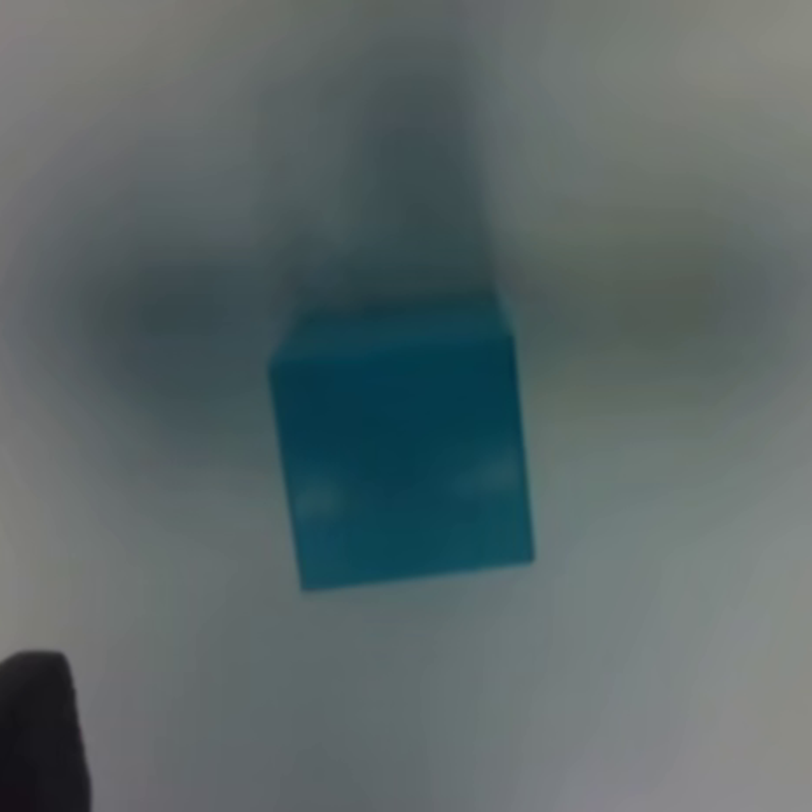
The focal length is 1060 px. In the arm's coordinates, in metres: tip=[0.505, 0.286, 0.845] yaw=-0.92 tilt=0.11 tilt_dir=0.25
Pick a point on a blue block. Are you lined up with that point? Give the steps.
Blue block: at (398, 406)
Spot straight below the gripper: (488, 507)
Error right in the picture ≈ -0.014 m
Error up in the picture ≈ 0.017 m
Picture right, in the arm's axes = (cos(yaw), sin(yaw)) = (cos(-0.92), sin(-0.92)) = (0.606, -0.796)
Picture up, in the arm's axes = (-sin(yaw), cos(yaw)) = (0.796, 0.606)
Move = error right × picture right + error up × picture up = -0.014 × (0.606, -0.796) + 0.017 × (0.796, 0.606) = (0.005, 0.021) m
Target = tip + move = (0.505, 0.286) + (0.005, 0.021) = (0.510, 0.307) m
Distance to move = √(0.005² + 0.021²) = 0.022 m
Lined up (within 0.02 m)? 0.022 ≥ 0.02, so no
